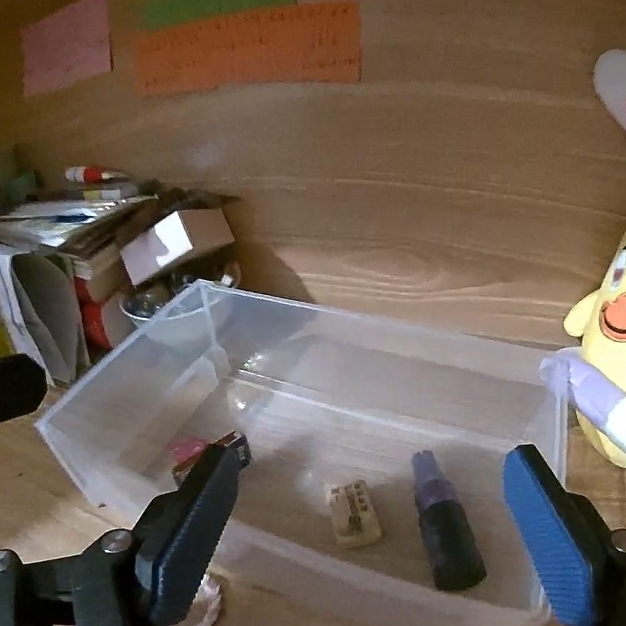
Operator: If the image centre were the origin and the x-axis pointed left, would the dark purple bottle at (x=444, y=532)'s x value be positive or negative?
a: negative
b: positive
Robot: a
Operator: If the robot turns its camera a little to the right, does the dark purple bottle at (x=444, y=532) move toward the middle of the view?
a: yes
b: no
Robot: a
